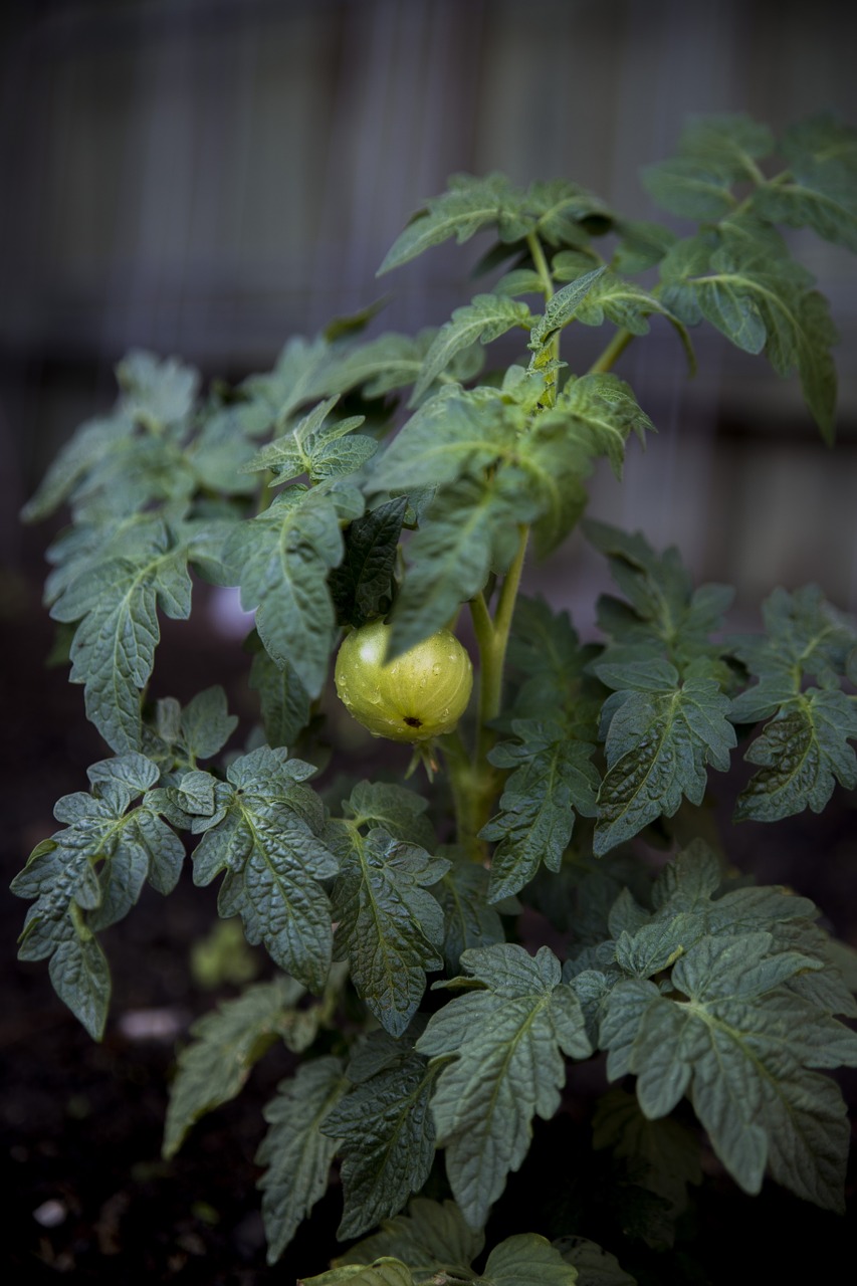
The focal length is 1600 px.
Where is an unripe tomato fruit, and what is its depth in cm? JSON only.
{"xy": [403, 683], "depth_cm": 44.2}
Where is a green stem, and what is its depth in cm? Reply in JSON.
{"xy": [489, 706], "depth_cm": 51.3}
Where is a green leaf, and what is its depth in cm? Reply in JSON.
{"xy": [95, 881], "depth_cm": 43.5}
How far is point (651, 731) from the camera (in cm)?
45.2
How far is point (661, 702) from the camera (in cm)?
46.0
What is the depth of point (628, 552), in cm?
55.4
